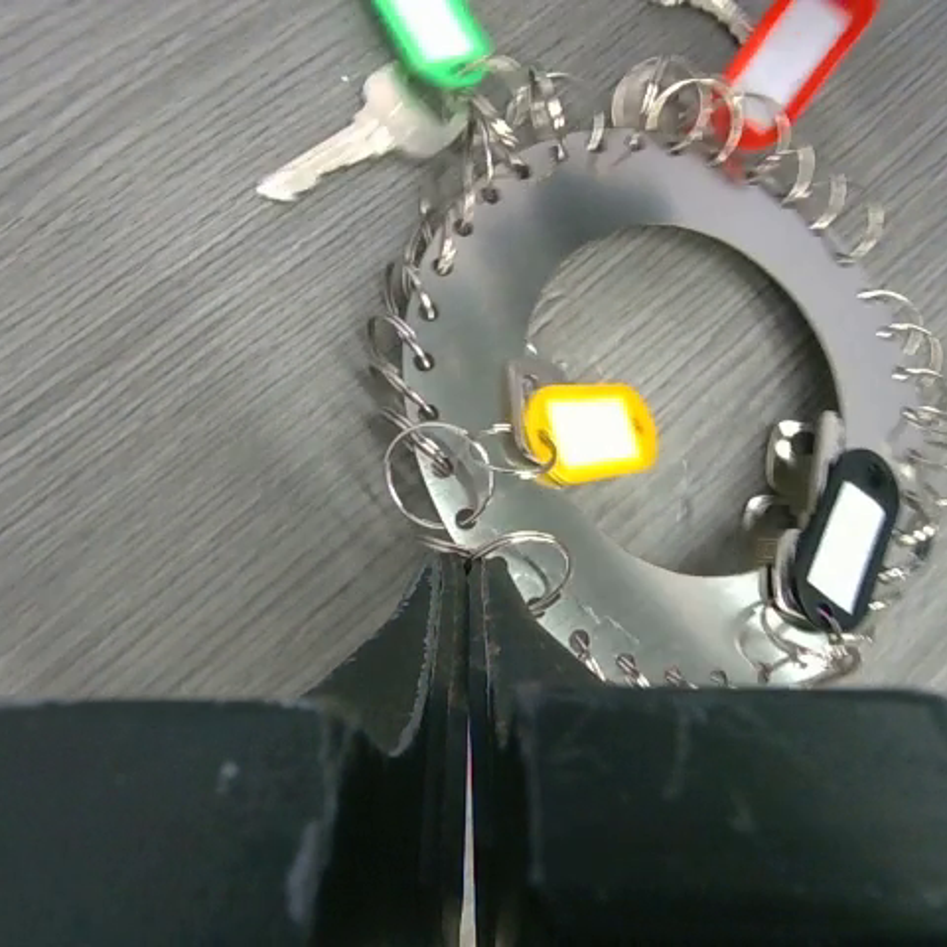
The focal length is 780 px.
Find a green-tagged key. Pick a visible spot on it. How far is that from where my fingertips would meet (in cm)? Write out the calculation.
Where the fingertips would meet: pixel (465, 572), depth ≈ 14.9 cm
Green-tagged key: pixel (438, 40), depth ≈ 18.0 cm
Ahead = object depth - fingertip depth = 18.0 - 14.9 = 3.1 cm
Right of the fingertips ≈ -0.7 cm
Down from the fingertips ≈ -12.1 cm
Total distance = √(ahead² + right² + down²) = √(3.1² + (-0.7)² + (-12.1)²) = 12.5 cm
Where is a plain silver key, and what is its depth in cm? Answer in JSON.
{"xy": [391, 123], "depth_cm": 18.4}
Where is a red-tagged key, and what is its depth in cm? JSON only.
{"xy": [803, 38], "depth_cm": 18.9}
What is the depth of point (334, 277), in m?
0.179
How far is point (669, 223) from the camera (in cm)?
19.4
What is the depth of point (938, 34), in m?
0.225
